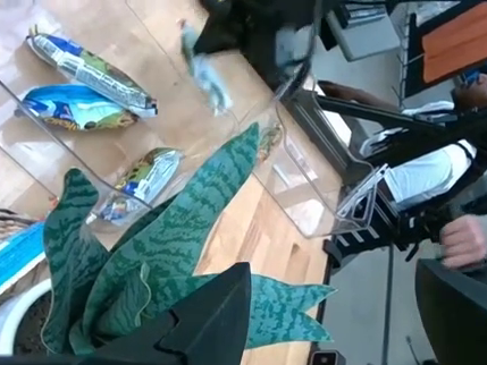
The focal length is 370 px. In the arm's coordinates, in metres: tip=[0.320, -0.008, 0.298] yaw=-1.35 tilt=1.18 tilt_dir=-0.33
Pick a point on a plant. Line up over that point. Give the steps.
Plant: at (128, 296)
Going straight down, the gripper lands at: (77, 341)
Gap right in the picture ~ 0.003 m
Gap up in the picture ~ 0.018 m
Picture right, in the arm's axes = (cos(yaw), sin(yaw)) = (cos(-1.35), sin(-1.35)) = (0.219, -0.976)
Picture up, in the arm's axes = (-sin(yaw), cos(yaw)) = (0.976, 0.219)
Move = gap right * picture right + gap up * picture up = 0.003 * (0.219, -0.976) + 0.018 * (0.976, 0.219) = (0.018, 0.001) m
Goal = tip + move = (0.320, -0.008) + (0.018, 0.001) = (0.338, -0.007) m
Distance to move = sqrt(0.018**2 + 0.001**2) = 0.018 m
Already lined up (within 0.02 m)? 0.018 < 0.02, so yes
